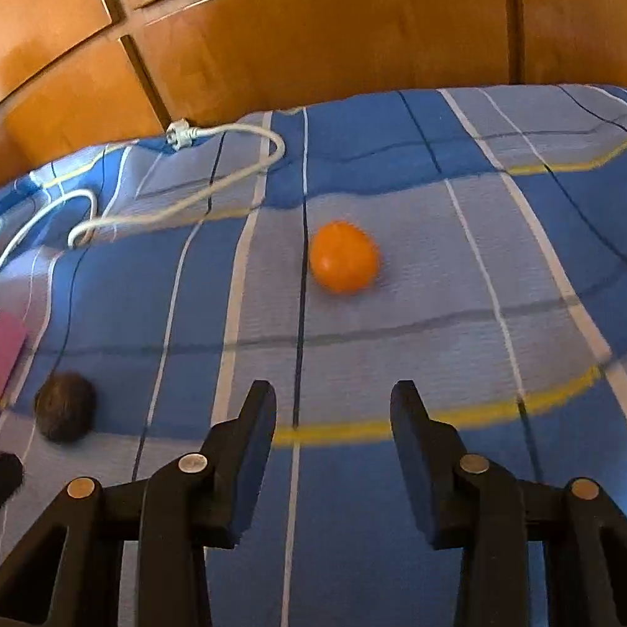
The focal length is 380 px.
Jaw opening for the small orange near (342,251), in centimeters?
4

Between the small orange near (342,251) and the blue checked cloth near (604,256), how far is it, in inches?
5

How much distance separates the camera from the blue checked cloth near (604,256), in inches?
6

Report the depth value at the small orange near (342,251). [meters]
0.18

